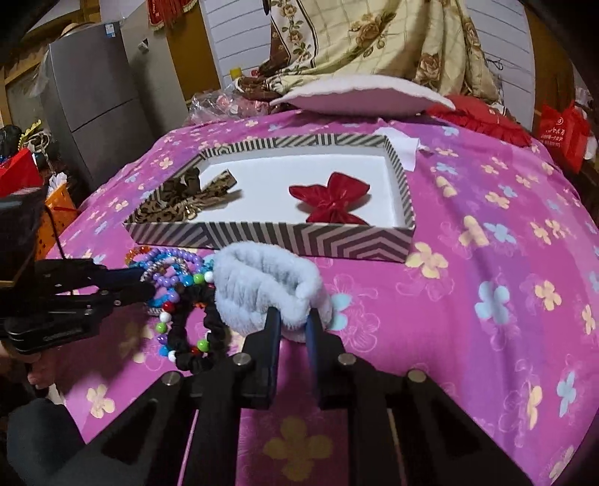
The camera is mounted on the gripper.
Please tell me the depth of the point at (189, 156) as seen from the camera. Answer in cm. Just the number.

49.7

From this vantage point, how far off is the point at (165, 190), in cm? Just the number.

26.6

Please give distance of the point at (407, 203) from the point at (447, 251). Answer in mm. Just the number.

59

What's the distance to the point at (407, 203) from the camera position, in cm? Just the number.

17.3

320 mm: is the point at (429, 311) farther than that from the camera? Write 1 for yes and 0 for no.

0

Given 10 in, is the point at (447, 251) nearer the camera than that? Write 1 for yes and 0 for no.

1

